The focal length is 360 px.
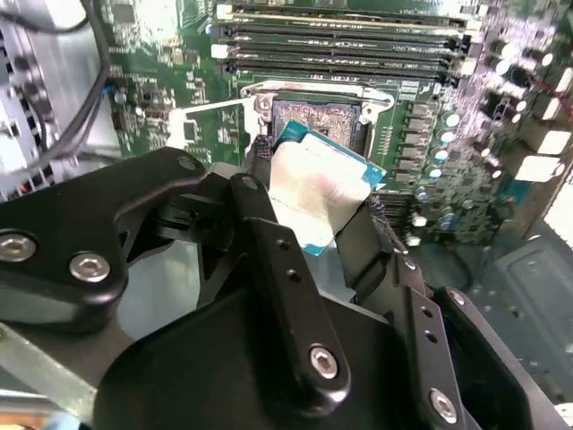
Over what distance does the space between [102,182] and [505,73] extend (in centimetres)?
24.7

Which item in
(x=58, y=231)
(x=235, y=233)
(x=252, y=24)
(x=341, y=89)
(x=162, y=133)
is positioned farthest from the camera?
(x=162, y=133)

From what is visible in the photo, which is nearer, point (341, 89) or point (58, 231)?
point (58, 231)

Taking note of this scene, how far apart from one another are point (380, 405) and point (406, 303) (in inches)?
1.27

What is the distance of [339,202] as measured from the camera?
14.9 centimetres

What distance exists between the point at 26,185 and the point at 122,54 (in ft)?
0.397

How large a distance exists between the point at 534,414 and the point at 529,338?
0.551 ft

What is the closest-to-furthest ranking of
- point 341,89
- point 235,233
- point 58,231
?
point 58,231
point 235,233
point 341,89

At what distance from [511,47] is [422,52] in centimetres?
5.2

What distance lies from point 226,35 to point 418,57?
0.390ft

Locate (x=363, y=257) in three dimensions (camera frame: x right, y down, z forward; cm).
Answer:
(3.0, 1.7, 13.4)

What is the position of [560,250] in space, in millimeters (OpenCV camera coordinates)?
(179, 24, 228)

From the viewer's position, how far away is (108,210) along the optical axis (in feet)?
0.243

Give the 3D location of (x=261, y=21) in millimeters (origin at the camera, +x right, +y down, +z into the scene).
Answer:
(-14, -114, 211)

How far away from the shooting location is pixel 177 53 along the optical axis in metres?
0.224

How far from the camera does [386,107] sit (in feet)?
0.784

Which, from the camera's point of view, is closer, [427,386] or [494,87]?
[427,386]

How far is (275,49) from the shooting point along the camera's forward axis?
0.220m

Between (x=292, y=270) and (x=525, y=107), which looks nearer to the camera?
(x=292, y=270)

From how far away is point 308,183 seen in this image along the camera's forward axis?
0.145 metres

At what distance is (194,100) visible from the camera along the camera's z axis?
24.3 cm

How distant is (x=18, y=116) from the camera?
174 mm

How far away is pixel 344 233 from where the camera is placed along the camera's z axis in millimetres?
156
